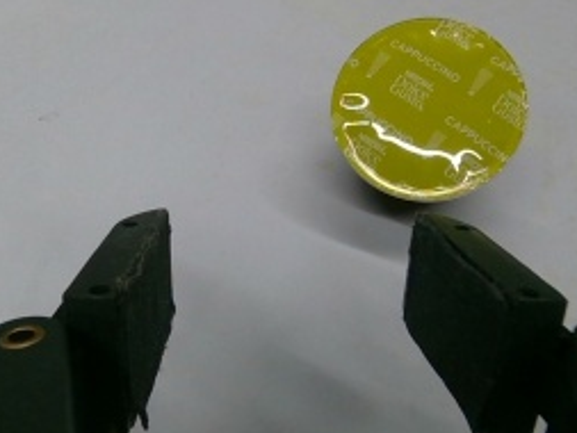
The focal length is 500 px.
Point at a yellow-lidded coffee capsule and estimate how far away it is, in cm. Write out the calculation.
Pixel: (432, 108)
Edges: (342, 152), (515, 65)
Apparent span = √((515 - 342)² + (152 - 65)²) = 194 px
True span ≈ 5.3 cm
Depth = focal length · true span / apparent span = 500 · 5.3 / 194 = 13.7 cm
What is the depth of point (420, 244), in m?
0.10
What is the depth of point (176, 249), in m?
0.15
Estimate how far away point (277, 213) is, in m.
0.16
